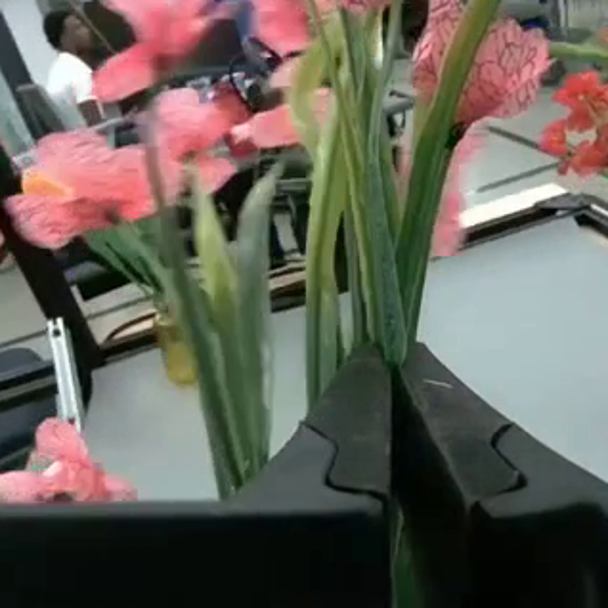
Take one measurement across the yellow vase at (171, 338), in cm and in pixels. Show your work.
True span ≈ 9.8 cm
Endpoints: (164, 313), (184, 384)
Apparent span = √((184 - 164)² + (384 - 313)²) = 74 px
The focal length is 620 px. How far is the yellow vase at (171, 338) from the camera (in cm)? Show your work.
Depth = focal length × true span / apparent span = 620 × 9.8 / 74 = 82.1 cm
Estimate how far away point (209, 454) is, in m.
0.665
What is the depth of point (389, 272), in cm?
11.8
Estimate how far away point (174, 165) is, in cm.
15.8
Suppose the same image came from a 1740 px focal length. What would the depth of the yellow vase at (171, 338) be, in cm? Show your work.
Depth = focal length × true span / apparent span = 1740 × 9.8 / 74 = 230.4 cm
